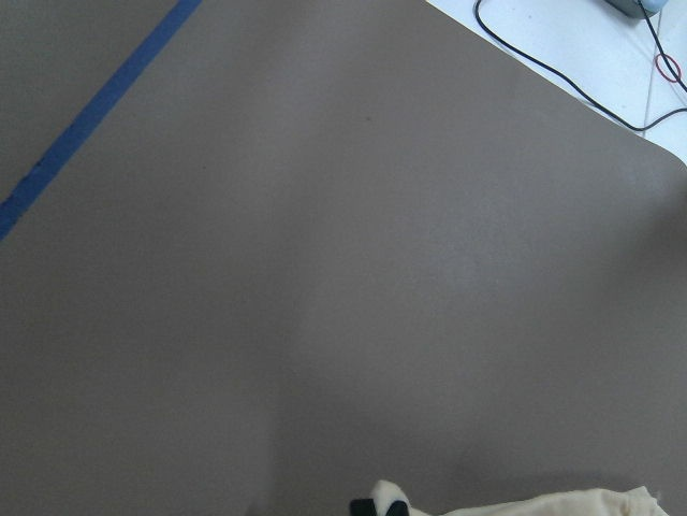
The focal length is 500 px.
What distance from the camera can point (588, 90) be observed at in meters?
0.550

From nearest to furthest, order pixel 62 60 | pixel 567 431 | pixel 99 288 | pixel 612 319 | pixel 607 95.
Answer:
pixel 99 288 → pixel 62 60 → pixel 567 431 → pixel 612 319 → pixel 607 95

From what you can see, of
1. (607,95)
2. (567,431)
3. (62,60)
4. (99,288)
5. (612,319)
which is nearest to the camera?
(99,288)

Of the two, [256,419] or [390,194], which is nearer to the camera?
[256,419]

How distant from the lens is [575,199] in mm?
332

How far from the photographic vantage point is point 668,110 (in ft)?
1.928

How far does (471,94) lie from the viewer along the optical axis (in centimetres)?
33.2

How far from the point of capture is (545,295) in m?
0.297

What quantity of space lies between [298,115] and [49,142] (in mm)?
124

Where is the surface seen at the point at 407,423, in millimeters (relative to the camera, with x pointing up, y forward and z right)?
(-79, 243, 31)

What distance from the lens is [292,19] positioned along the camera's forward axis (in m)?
0.301

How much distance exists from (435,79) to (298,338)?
0.195 metres

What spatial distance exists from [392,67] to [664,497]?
0.979 feet

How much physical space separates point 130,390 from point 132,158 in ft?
0.358

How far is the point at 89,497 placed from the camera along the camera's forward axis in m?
0.190

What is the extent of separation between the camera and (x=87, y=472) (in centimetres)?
19.3

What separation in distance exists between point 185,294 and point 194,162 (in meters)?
0.068

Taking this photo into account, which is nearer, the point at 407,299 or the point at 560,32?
the point at 407,299

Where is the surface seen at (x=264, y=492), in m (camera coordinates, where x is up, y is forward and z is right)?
(-0.098, 0.211, -0.034)

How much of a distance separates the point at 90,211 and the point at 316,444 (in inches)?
5.77

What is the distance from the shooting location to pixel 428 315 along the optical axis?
0.266 metres

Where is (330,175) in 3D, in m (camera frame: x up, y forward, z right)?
(0.047, 0.274, -0.008)

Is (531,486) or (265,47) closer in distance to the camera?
(531,486)
